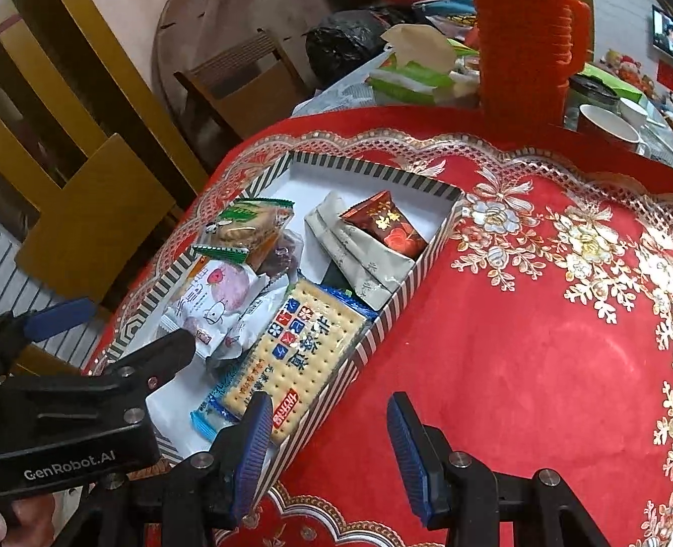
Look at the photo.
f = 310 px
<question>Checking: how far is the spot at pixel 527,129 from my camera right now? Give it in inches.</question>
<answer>Roughly 11.6 in from the viewpoint.</answer>
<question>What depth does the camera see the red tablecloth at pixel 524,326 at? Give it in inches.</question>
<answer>Looks like 8.3 in.</answer>
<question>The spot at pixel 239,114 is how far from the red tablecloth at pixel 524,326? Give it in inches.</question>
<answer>My estimate is 34.0 in.</answer>
